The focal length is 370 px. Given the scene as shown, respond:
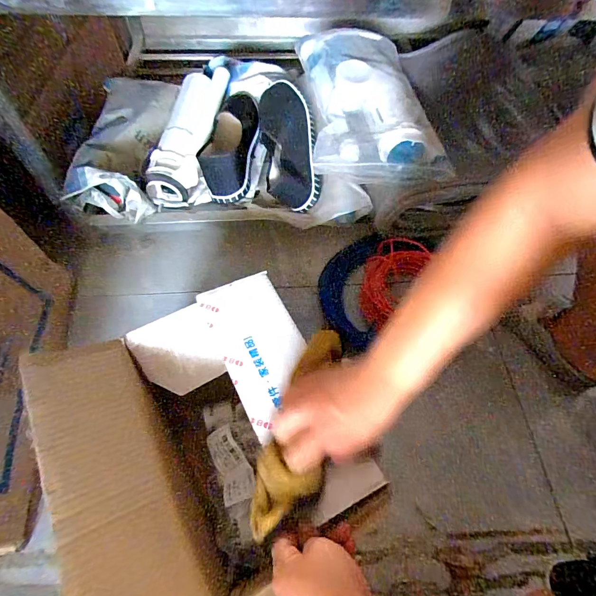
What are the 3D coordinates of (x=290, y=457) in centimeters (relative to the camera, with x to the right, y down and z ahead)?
(-0.7, 15.0, 34.8)

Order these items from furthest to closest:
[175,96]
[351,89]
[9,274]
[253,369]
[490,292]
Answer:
1. [175,96]
2. [351,89]
3. [9,274]
4. [253,369]
5. [490,292]

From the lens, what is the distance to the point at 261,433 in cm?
40.2

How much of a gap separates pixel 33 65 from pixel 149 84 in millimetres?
231

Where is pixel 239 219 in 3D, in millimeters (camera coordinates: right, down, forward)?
(-109, -146, 691)

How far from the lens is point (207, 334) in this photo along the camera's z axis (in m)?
0.459

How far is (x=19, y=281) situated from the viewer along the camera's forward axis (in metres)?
0.591

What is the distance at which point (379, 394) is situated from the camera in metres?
0.350

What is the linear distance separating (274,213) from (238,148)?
129mm

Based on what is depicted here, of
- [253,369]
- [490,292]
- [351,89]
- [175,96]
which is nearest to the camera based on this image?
[490,292]

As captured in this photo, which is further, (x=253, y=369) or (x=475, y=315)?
(x=253, y=369)

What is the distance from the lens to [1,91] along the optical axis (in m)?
0.558

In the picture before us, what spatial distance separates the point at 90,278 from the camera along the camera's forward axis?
2.190 ft

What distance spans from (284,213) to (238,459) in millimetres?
418

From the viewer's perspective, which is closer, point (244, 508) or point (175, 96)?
point (244, 508)

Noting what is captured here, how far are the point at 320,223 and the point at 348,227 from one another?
51 mm

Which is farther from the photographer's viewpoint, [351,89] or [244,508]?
[351,89]

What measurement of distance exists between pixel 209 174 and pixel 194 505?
0.494 m

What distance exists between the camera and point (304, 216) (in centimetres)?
67.0

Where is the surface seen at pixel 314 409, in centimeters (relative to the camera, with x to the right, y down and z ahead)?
(1.6, 10.7, 35.4)

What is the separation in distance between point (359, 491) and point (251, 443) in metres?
0.172

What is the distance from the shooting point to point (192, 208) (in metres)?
0.699

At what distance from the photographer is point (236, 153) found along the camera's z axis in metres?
0.654
